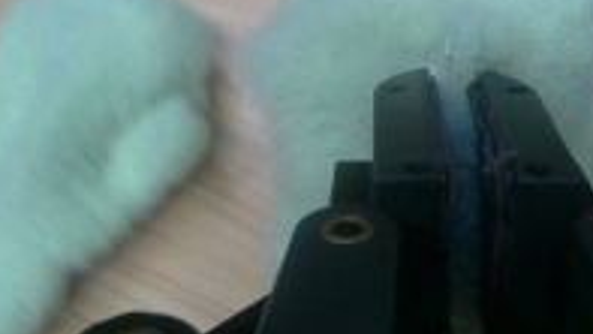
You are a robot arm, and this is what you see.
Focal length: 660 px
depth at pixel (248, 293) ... 0.172 meters.
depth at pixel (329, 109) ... 0.119 meters.
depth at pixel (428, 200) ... 0.074 meters.
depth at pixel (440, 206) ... 0.074 meters.
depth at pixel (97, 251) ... 0.173 meters.
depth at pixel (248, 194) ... 0.185 meters.
